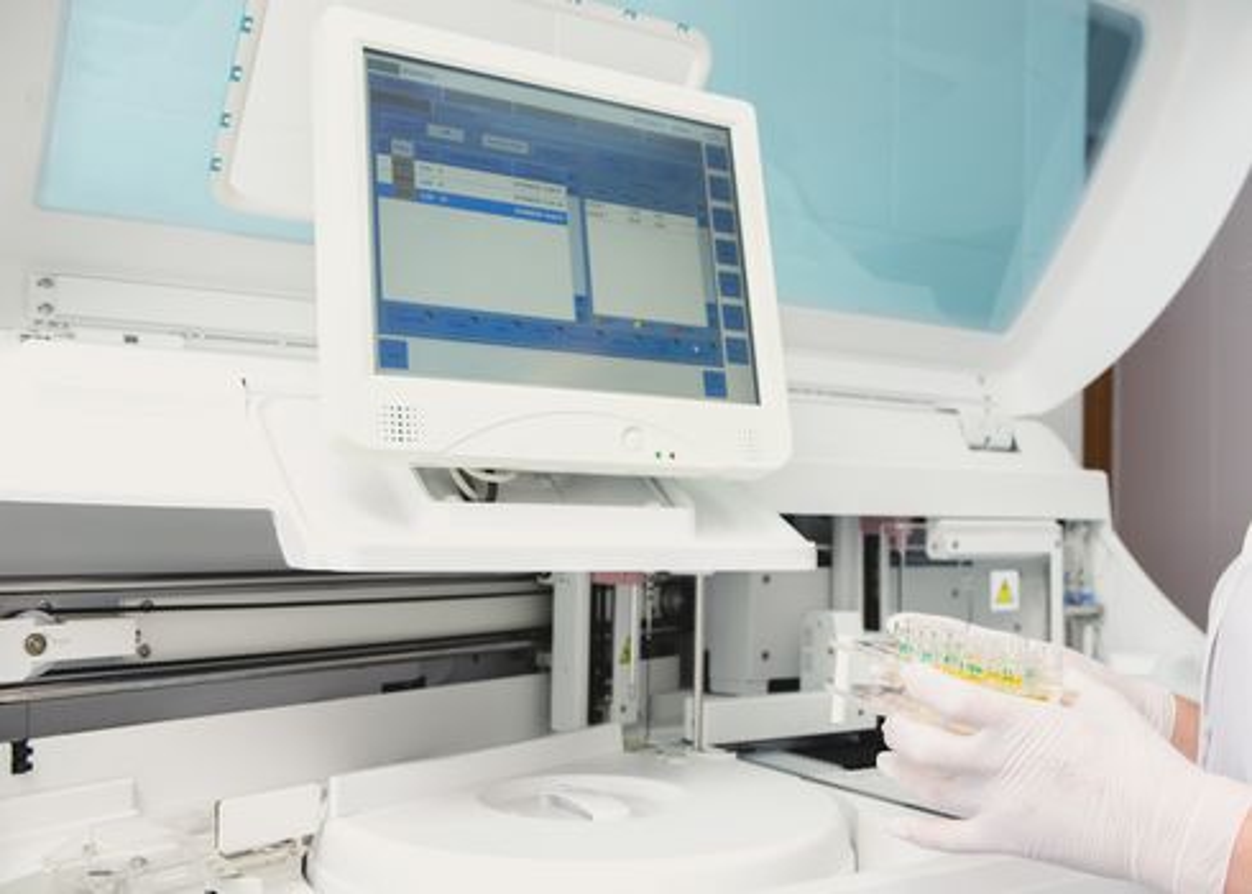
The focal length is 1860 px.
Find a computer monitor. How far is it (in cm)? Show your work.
Position in the image: (540, 264)
Edges: (315, 100), (785, 438)
Size in pixels = sqrt((785 - 315)^2 + (438 - 100)^2) = 579 px
True size ≈ 39.7 cm
Depth = focal length * true size / size in pixels = 1860 * 39.7 / 579 = 127.5 cm
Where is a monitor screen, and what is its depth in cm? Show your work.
Position in the image: (550, 241)
Edges: (371, 154), (749, 328)
Size in pixels = sqrt((749 - 371)^2 + (328 - 154)^2) = 416 px
True size ≈ 28.9 cm
Depth = focal length * true size / size in pixels = 1860 * 28.9 / 416 = 129.2 cm
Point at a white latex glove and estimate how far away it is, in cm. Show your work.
Position in the image: (1089, 667)
Edges: (900, 614), (1174, 711)
Size in pixels = sqrt((1174 - 900)^2 + (711 - 614)^2) = 291 px
True size ≈ 20.7 cm
Depth = focal length * true size / size in pixels = 1860 * 20.7 / 291 = 132.3 cm
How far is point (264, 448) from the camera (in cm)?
123.8
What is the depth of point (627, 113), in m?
1.343
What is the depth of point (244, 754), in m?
1.339
